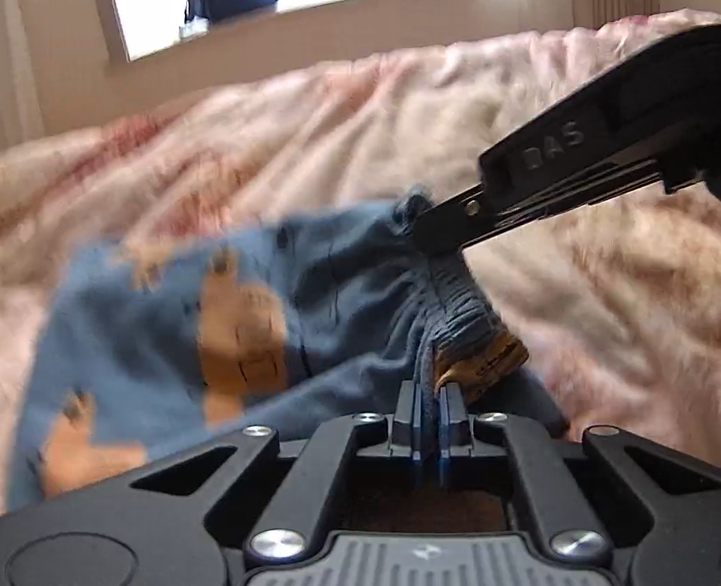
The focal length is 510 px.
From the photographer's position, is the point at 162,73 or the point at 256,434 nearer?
the point at 256,434

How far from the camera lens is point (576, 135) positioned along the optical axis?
0.11m

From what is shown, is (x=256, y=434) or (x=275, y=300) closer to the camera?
(x=256, y=434)

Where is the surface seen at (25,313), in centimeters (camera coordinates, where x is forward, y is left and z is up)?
(32.8, 25.4, -1.8)

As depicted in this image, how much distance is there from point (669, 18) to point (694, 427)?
58.9 centimetres

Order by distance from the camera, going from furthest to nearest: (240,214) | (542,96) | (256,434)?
(542,96), (240,214), (256,434)

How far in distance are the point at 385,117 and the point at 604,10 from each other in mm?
1477

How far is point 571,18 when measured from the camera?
4.685 ft

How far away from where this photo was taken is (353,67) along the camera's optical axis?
1.737 feet

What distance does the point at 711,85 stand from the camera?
0.268 feet

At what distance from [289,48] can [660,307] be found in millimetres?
1635

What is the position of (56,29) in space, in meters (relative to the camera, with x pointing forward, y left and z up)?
(1.402, 1.108, 0.886)

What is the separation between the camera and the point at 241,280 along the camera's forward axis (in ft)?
0.76

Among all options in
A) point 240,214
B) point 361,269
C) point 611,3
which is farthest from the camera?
point 611,3

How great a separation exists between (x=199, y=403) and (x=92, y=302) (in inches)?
3.10

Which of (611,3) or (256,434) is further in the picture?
(611,3)

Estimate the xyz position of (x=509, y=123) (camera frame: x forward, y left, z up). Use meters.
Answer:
(0.389, -0.119, 0.138)

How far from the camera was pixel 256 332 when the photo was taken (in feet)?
0.70

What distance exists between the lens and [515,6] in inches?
57.63

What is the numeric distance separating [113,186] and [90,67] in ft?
4.89

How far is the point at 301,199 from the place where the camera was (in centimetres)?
35.2

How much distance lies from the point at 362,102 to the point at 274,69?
130.9cm

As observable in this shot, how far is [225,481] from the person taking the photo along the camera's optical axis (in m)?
0.08
